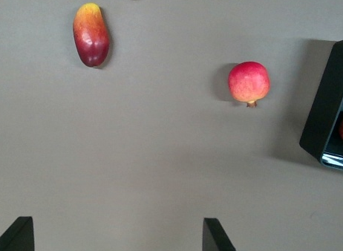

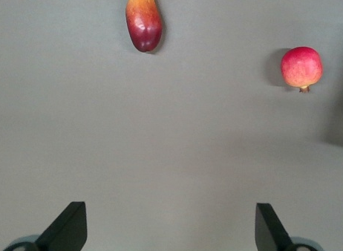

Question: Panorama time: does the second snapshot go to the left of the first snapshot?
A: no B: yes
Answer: B

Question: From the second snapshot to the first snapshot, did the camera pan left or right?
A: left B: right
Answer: B

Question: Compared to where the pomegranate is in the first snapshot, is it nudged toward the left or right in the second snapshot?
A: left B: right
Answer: B

